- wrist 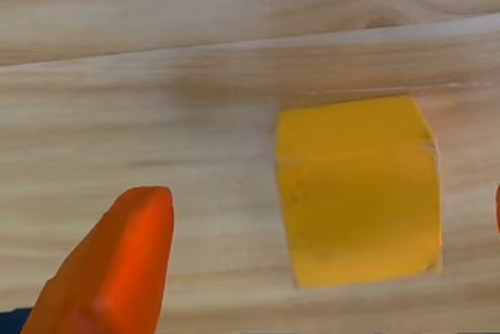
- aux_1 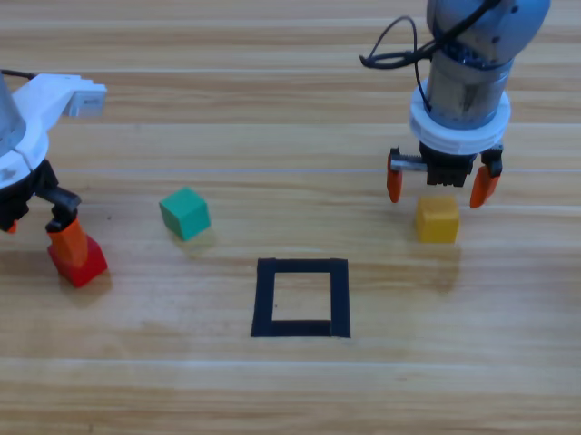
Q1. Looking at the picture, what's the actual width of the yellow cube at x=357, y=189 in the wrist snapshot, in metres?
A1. Around 0.039 metres

